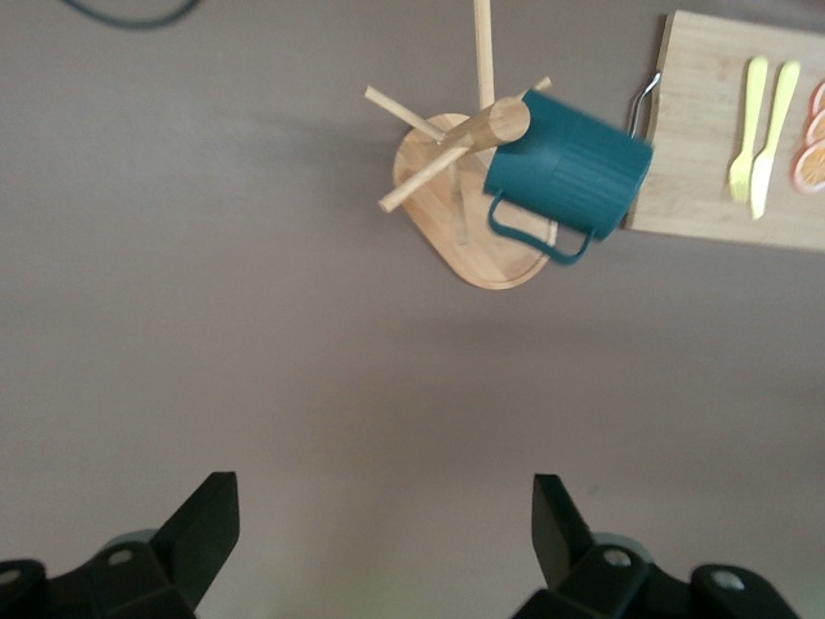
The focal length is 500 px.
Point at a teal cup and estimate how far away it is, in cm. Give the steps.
Pixel: (574, 170)
Opposite edges: (496, 152), (625, 213)
Apparent size = √((625 - 496)² + (213 - 152)²) = 143 px
Real size ≈ 9.6 cm
Depth = focal length × real size / apparent size = 500 × 9.6 / 143 = 33.6 cm
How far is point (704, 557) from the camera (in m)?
0.746
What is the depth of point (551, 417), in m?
0.656
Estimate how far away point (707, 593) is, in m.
0.093
